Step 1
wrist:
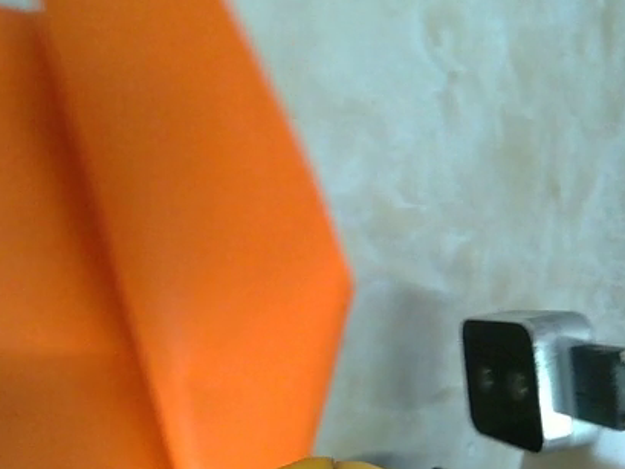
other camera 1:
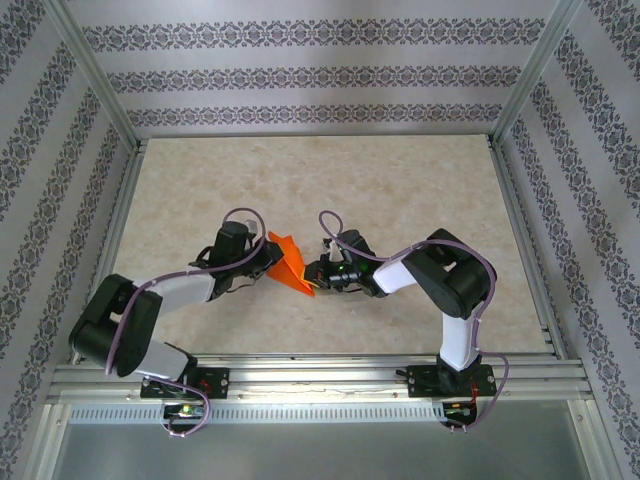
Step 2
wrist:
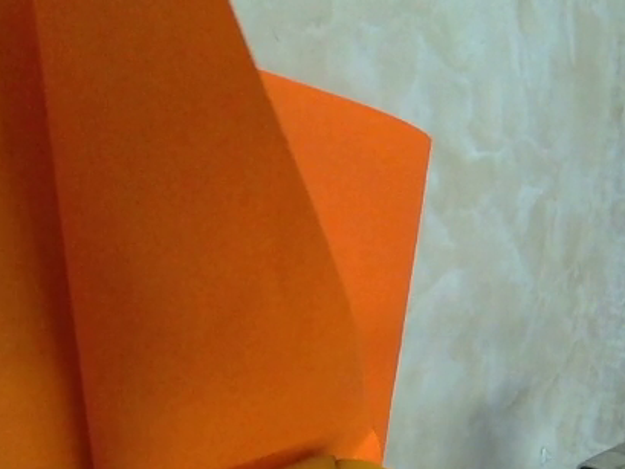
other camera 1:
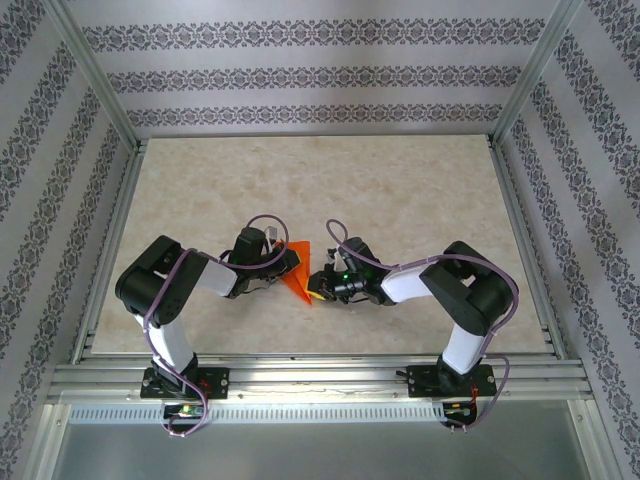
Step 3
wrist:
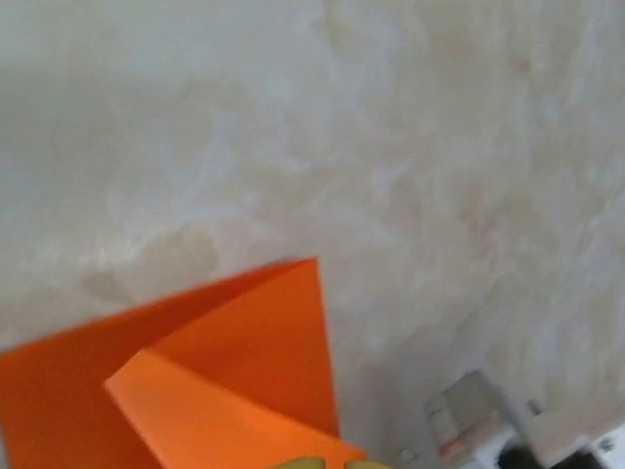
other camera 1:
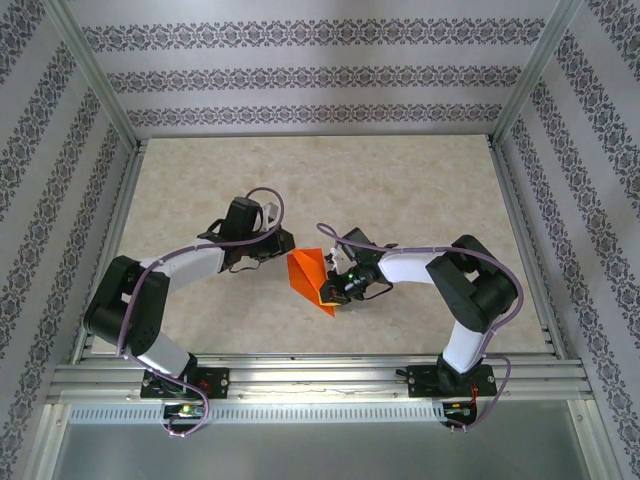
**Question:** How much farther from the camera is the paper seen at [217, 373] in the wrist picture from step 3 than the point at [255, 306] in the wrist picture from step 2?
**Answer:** 9.2cm

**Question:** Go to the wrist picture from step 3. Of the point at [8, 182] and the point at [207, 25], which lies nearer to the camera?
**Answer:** the point at [8, 182]

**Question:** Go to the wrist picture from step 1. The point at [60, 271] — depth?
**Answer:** 12.0cm

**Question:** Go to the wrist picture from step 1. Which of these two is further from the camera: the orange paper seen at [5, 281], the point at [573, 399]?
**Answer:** the point at [573, 399]

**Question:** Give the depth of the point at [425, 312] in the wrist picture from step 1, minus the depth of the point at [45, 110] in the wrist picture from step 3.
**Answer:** 9.2cm

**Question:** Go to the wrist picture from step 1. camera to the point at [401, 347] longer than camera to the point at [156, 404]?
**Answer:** yep

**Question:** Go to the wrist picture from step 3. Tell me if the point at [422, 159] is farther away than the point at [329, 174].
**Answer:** yep

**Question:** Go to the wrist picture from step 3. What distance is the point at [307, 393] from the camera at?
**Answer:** 19.4cm

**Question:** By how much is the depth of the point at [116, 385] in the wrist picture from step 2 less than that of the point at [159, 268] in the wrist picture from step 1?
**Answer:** 5.8cm

